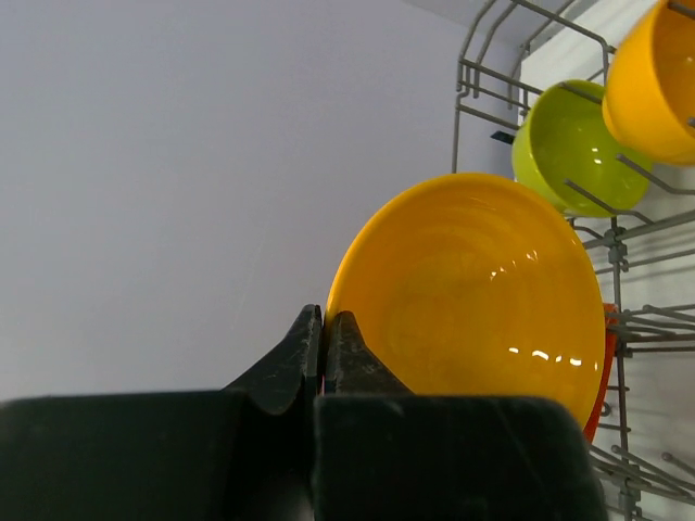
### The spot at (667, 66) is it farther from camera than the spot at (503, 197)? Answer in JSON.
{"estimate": true}

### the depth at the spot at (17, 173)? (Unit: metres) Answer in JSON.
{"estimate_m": 0.398}

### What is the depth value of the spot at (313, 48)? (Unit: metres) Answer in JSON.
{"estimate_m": 0.508}

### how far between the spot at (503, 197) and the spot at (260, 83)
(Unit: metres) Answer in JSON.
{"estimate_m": 0.398}

